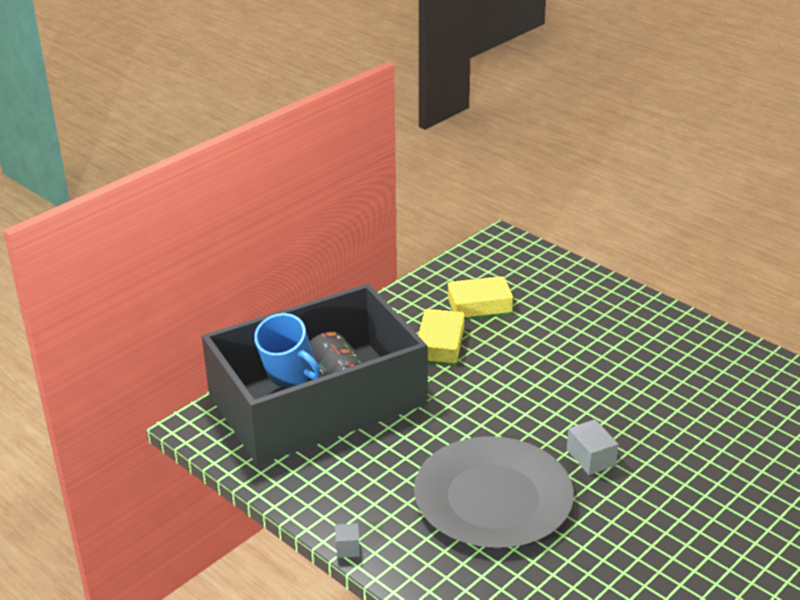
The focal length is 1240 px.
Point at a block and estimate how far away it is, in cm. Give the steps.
Pixel: (347, 540)
Endpoints: (346, 524), (348, 556)
Span in pixels = √((348 - 346)² + (556 - 524)²) = 32 px
Physical span ≈ 4.4 cm
Depth = focal length × physical span / span in pixels = 1240 × 4.4 / 32 = 170.5 cm
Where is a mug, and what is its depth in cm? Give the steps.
Pixel: (282, 340)
Endpoints: (273, 316), (298, 384)
Span in pixels = √((298 - 273)² + (384 - 316)²) = 72 px
Physical span ≈ 11.3 cm
Depth = focal length × physical span / span in pixels = 1240 × 11.3 / 72 = 194.6 cm
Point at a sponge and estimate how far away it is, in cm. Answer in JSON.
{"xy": [442, 336], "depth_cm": 209.3}
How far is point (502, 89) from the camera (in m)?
4.716
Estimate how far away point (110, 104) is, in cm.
464.0
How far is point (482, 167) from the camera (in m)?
4.211
